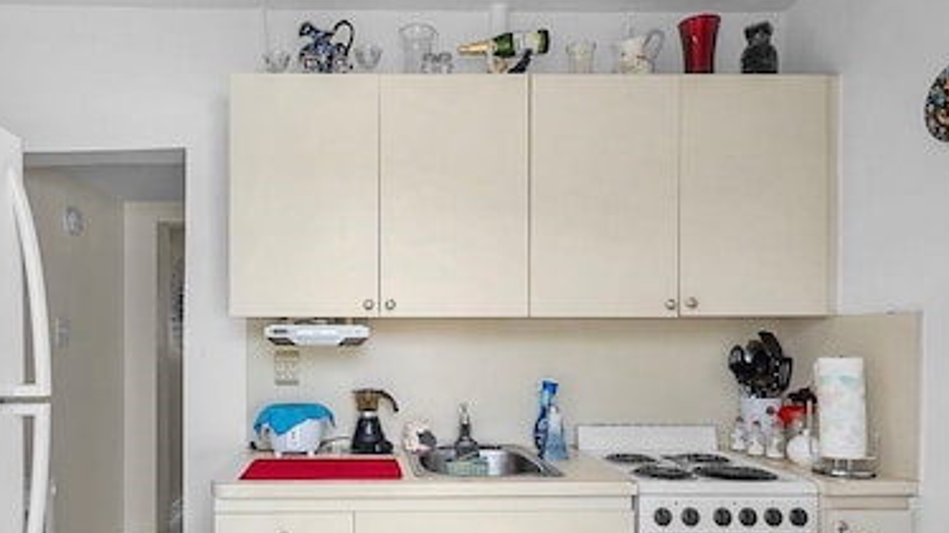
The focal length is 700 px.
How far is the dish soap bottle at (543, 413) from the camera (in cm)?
248.8
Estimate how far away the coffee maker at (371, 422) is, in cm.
249.4
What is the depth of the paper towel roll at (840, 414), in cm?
203.7
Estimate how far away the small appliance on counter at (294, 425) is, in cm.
242.8
